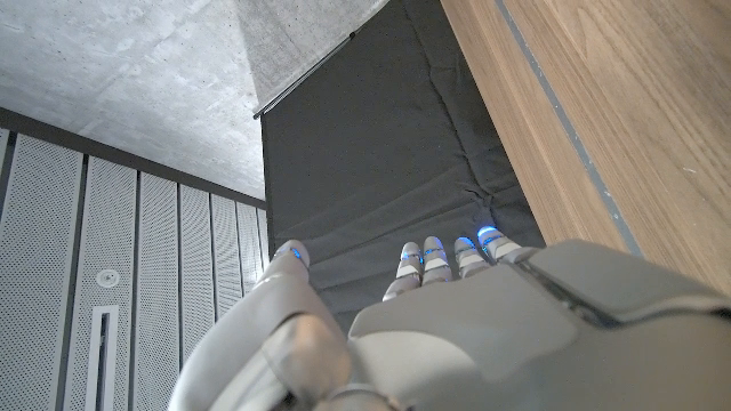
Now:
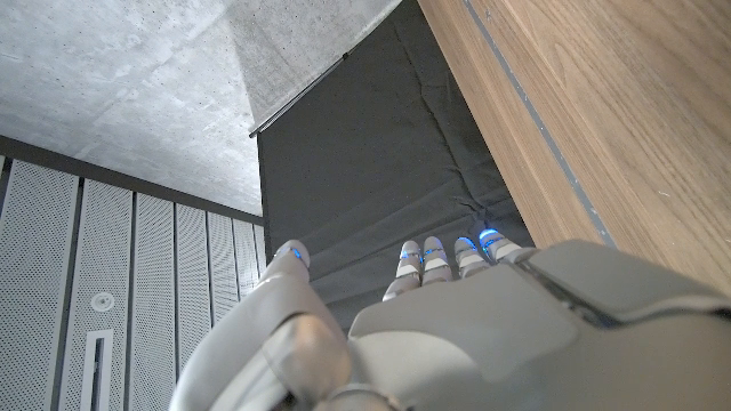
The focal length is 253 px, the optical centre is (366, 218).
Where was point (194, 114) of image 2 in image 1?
[198, 93]
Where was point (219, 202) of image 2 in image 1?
[223, 185]
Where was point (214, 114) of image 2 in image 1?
[217, 93]
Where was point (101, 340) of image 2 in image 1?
[106, 315]
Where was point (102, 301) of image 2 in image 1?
[107, 278]
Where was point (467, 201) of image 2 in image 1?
[473, 187]
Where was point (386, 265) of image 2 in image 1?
[388, 250]
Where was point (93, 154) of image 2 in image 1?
[96, 131]
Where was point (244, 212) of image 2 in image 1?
[248, 196]
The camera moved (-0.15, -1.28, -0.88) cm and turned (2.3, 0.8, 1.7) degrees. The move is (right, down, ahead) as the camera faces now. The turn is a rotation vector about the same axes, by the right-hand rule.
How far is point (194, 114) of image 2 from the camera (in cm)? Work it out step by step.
In image 1: (198, 93)
Lens distortion: small, but non-square pixels can throw off triangulation
Estimated depth ≈ 111.4 cm
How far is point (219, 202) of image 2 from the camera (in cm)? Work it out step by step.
In image 1: (223, 185)
Lens distortion: small
With the camera's turn undone = (223, 185) rotated by (-2.3, -0.8, -1.7) degrees = (218, 199)
Disparity in y = 199 - 202 = -3 px, too small to triangulate
Estimated depth ≈ 174.5 cm
